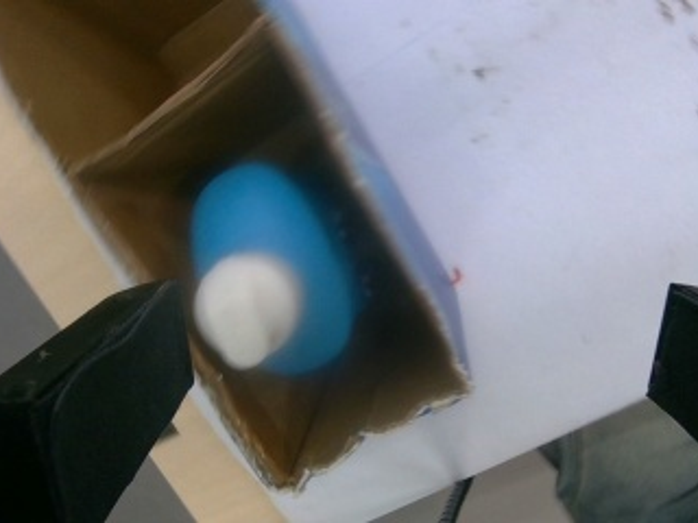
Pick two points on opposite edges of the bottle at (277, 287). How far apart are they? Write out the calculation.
Physical size ≈ 7.8 cm
Edge pixels: (271, 167), (282, 373)
Size in pixels = √((282 − 271)² + (373 − 167)²) = 206 px
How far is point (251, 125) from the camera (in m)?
0.26
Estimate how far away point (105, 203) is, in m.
0.19
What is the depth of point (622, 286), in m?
0.32
